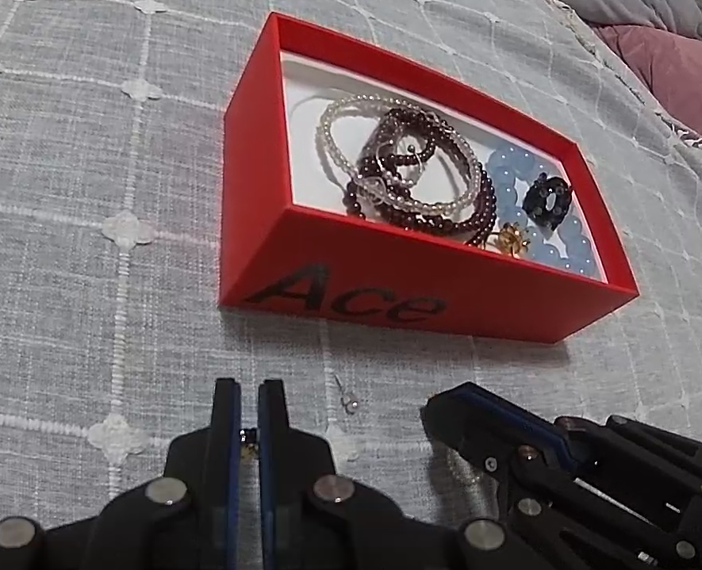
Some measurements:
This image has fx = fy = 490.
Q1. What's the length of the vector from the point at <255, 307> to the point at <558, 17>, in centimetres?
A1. About 70.3 centimetres.

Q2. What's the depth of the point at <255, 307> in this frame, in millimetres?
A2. The depth is 162 millimetres.

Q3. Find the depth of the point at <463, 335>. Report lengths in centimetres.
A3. About 20.9 centimetres from the camera.

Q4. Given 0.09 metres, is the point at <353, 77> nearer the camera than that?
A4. nope

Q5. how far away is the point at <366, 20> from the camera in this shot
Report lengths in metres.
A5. 0.297 metres or so.

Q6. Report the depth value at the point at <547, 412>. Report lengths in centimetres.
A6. About 21.4 centimetres from the camera.

